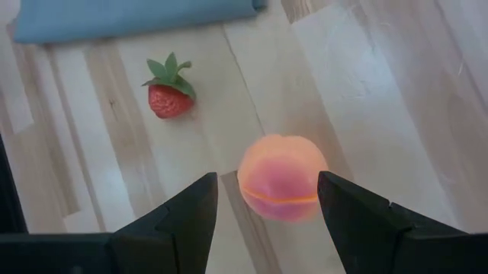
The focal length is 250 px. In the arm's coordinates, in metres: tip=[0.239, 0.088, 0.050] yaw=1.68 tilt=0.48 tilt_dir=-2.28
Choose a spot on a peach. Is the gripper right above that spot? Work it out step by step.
Peach: pixel (284, 163)
Spot straight below the gripper: (279, 173)
Offset right in the image ≈ 0.003 m
Offset up in the image ≈ 0.006 m
Image right, in the arm's axes = (cos(yaw), sin(yaw)) = (cos(1.68), sin(1.68)) = (-0.109, 0.994)
Image up, in the arm's axes = (-sin(yaw), cos(yaw)) = (-0.994, -0.109)
Move = offset right × image right + offset up × image up = 0.003 × (-0.109, 0.994) + 0.006 × (-0.994, -0.109) = (-0.006, 0.002) m
Goal = tip + move = (0.239, 0.088) + (-0.006, 0.002) = (0.233, 0.090) m
Distance to move = √((-0.006)² + 0.002²) = 0.006 m
Lined up (within 0.02 m)? 0.006 < 0.02, so yes
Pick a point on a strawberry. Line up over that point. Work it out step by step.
Strawberry: pixel (171, 93)
Spot straight below the gripper: (279, 173)
Offset right in the image ≈ -0.076 m
Offset up in the image ≈ 0.048 m
Image right, in the arm's axes = (cos(yaw), sin(yaw)) = (cos(1.68), sin(1.68)) = (-0.109, 0.994)
Image up, in the arm's axes = (-sin(yaw), cos(yaw)) = (-0.994, -0.109)
Move = offset right × image right + offset up × image up = -0.076 × (-0.109, 0.994) + 0.048 × (-0.994, -0.109) = (-0.039, -0.081) m
Goal = tip + move = (0.239, 0.088) + (-0.039, -0.081) = (0.200, 0.007) m
Distance to move = √((-0.039)² + (-0.081)²) = 0.090 m
Lined up to begin with (within 0.02 m)? 0.090 ≥ 0.02, so no
